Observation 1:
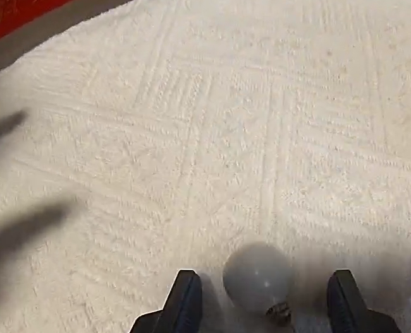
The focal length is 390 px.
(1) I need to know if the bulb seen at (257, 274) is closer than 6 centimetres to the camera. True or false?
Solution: False.
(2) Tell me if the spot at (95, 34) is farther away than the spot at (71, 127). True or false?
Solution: True.
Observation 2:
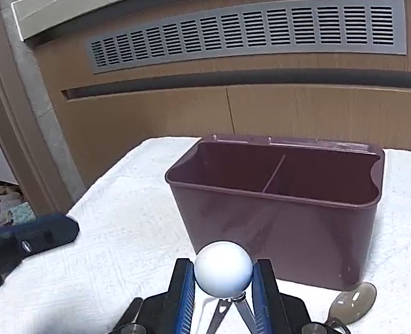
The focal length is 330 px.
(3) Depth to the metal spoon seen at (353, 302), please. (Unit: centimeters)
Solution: 24.2 centimetres.
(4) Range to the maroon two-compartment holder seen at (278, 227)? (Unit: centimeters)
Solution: 26.0 centimetres.
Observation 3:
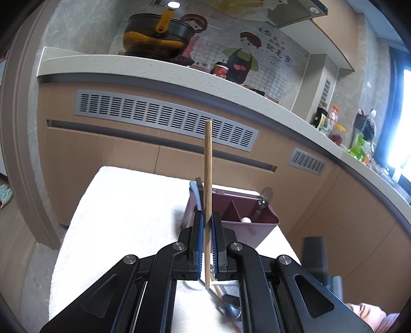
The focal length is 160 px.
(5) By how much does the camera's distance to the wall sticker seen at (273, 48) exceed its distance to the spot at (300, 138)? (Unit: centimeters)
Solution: 24.4 centimetres.
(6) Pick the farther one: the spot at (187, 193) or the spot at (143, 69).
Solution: The spot at (187, 193).
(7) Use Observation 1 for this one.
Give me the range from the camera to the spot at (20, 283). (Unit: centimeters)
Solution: 13.9 centimetres.
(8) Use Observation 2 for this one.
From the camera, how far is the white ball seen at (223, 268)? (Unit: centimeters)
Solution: 11.0 centimetres.
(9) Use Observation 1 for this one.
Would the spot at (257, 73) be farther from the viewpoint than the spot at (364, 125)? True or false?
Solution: True.
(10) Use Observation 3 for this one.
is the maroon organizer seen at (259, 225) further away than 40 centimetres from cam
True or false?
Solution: False.
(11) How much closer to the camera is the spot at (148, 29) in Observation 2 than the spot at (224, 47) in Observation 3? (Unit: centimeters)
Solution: 20.5 centimetres.
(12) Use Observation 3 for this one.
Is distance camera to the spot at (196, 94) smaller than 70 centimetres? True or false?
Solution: True.
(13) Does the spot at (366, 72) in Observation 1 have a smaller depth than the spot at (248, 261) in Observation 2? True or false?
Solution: False.
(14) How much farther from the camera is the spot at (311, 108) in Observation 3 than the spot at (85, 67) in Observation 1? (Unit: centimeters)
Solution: 65.9 centimetres.
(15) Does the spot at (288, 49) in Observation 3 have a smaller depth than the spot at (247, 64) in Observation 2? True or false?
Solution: False.
